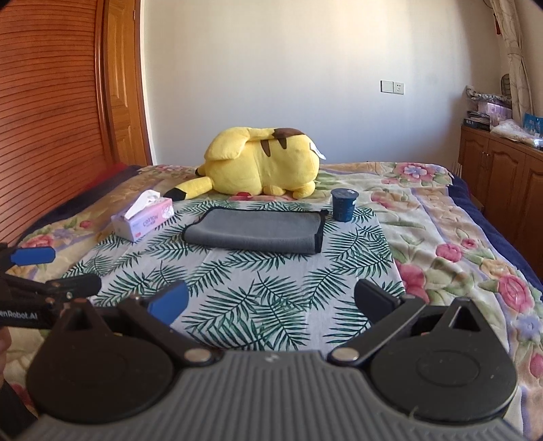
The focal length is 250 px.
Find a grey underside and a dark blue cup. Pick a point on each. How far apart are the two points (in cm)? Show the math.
Grey underside: pixel (274, 231), depth ≈ 52.0 cm
Dark blue cup: pixel (343, 198), depth ≈ 54.8 cm
Offset across the image ≈ 17.3 cm
Depth offset = 54.8 - 52.0 = 2.8 cm
Total distance = √(offset across the image² + depth offset²) = √(17.3² + 2.8²) = 17.5 cm
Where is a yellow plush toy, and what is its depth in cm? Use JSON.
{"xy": [255, 161], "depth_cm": 76.5}
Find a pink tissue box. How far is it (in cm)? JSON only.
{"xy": [132, 228], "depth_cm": 50.7}
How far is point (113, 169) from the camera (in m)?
0.91
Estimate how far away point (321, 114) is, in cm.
156.8
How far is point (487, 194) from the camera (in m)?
1.09
